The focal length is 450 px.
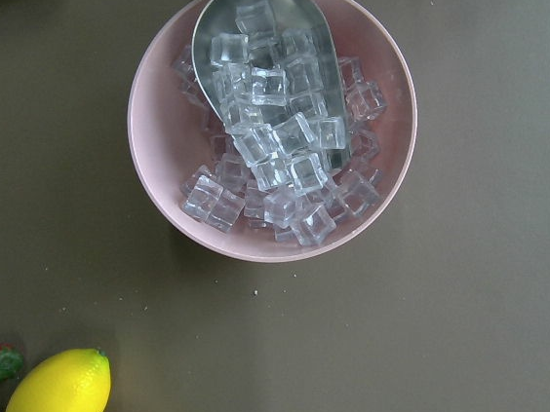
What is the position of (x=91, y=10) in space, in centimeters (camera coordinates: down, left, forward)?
(-18.3, 17.1, 42.3)

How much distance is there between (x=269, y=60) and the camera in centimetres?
32.2

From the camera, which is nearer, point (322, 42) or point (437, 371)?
point (322, 42)

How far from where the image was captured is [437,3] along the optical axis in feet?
1.311

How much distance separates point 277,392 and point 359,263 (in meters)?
0.131

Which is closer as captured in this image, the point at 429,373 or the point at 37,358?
the point at 429,373

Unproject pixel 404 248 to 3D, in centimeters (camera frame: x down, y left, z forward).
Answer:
(3.7, -11.3, 39.0)

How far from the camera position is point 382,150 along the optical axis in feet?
1.142

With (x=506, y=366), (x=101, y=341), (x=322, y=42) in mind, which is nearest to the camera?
(x=322, y=42)

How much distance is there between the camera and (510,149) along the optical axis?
1.272ft

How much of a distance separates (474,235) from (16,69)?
17.43 inches

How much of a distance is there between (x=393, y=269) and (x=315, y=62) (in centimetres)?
18.9

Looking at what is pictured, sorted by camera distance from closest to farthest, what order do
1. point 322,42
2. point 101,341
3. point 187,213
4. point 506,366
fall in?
point 322,42 → point 187,213 → point 506,366 → point 101,341

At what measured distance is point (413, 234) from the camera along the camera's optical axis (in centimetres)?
39.0

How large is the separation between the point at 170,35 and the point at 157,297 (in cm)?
22.0

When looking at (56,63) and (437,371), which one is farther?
(56,63)

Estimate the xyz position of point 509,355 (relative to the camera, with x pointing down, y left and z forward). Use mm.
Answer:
(127, -199, 379)

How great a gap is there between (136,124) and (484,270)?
307 mm

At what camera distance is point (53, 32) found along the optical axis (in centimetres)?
42.4

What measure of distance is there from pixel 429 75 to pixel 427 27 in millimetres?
44

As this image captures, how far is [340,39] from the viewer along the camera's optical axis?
0.343 meters

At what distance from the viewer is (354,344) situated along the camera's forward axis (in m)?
0.389

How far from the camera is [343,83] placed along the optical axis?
352 millimetres
